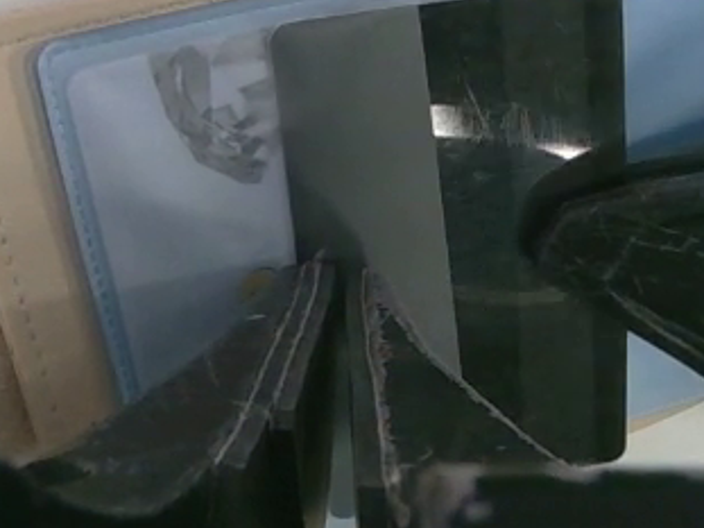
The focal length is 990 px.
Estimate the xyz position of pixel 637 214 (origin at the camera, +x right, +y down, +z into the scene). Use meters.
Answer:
(0.041, -0.007, 0.142)

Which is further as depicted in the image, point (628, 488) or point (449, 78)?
point (449, 78)

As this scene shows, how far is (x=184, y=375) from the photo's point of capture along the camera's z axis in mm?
99

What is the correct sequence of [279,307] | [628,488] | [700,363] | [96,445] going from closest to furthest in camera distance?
[628,488] → [96,445] → [279,307] → [700,363]

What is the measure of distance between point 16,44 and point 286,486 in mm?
66

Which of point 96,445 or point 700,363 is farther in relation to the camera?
point 700,363

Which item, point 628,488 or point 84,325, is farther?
point 84,325

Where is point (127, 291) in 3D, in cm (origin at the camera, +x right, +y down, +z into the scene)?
(-3.2, 0.4, 14.1)

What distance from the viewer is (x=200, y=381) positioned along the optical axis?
0.097m

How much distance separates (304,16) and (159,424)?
0.231 ft

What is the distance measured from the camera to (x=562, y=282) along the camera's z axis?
0.150m

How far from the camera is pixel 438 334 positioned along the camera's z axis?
162 mm

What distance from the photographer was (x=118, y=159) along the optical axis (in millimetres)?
134

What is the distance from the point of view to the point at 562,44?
0.505 feet

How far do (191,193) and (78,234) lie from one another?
0.65 inches

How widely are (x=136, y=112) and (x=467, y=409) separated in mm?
67

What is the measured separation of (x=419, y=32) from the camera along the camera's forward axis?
0.144 metres

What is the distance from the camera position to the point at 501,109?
15.2 centimetres

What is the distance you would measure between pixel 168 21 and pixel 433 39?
0.040 meters

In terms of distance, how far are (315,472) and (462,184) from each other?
54mm

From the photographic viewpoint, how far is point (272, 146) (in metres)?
0.141

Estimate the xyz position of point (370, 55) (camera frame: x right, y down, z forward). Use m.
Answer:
(0.003, -0.030, 0.142)

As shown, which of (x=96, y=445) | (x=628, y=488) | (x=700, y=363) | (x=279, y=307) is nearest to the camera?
(x=628, y=488)
